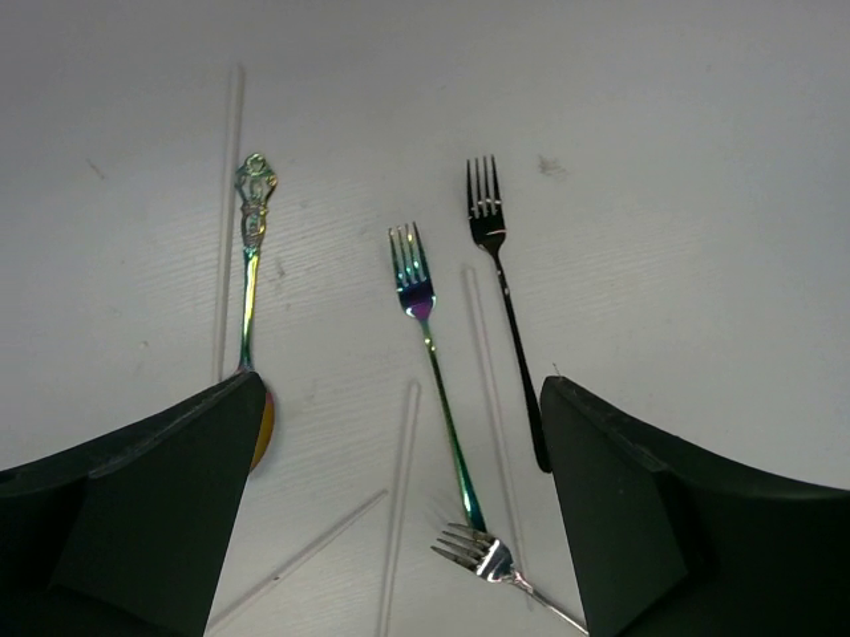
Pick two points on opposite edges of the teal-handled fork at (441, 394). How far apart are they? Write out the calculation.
Actual span ≈ 20.5 cm
Edges: (399, 227), (475, 529)
Span in pixels = sqrt((475 - 399)^2 + (529 - 227)^2) = 311 px
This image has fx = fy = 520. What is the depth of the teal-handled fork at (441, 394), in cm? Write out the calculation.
Depth = focal length * actual span / span in pixels = 520 * 20.5 / 311 = 34.3 cm
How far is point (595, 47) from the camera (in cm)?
35.8
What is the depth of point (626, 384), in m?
0.354
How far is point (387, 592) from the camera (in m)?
0.337
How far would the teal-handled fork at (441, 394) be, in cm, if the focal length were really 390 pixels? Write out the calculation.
Depth = focal length * actual span / span in pixels = 390 * 20.5 / 311 = 25.7 cm
